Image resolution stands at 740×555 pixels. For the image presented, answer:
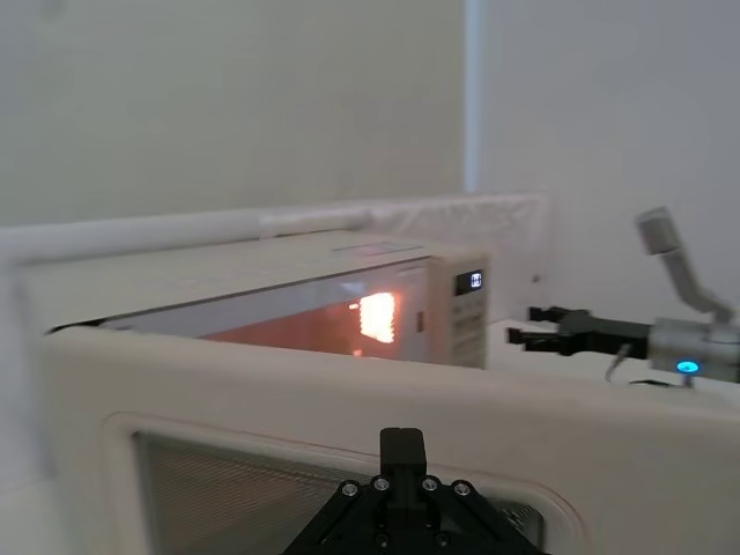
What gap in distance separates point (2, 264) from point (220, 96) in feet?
1.244

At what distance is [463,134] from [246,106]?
1.941 feet

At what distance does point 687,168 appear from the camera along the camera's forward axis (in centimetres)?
89.1

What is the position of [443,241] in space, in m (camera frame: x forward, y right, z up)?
(0.892, 0.134, 0.071)

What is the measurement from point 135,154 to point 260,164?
197 mm

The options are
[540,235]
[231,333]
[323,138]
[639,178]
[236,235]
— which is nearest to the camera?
[231,333]

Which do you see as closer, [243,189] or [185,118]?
[185,118]

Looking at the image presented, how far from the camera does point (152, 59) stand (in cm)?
61.7

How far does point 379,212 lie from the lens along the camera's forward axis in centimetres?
77.5

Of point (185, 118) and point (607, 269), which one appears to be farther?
point (607, 269)

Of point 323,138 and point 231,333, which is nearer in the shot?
point 231,333

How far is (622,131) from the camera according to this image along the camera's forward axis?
953mm

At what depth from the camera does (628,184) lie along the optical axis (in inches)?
38.02

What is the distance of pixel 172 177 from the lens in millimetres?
660

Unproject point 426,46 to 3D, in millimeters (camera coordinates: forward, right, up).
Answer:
(984, 112, 499)

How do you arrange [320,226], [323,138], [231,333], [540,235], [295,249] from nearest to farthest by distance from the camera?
[231,333] < [295,249] < [320,226] < [323,138] < [540,235]

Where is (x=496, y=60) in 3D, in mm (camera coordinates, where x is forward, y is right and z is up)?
(1104, 296, 526)

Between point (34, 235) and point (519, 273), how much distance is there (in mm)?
916

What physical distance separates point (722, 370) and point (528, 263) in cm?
68.2

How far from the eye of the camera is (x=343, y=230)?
0.713 meters

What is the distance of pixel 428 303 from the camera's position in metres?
0.484

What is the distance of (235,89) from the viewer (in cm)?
70.9

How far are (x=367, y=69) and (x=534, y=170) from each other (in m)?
0.474
